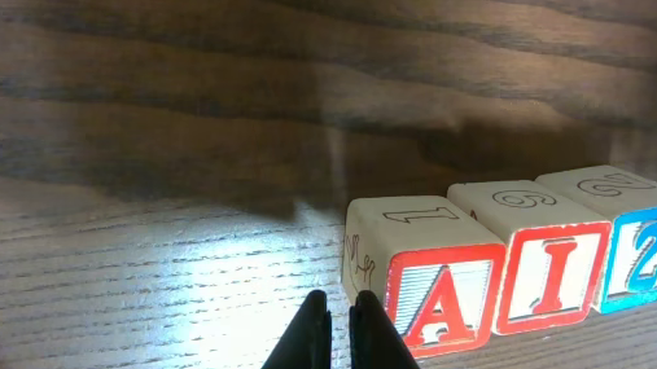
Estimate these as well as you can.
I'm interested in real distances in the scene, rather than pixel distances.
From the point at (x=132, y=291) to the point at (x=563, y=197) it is 11 centimetres.
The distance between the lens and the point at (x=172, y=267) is 11 centimetres.
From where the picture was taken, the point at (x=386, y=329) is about 8 centimetres away.
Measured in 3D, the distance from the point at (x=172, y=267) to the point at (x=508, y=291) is 8 centimetres.
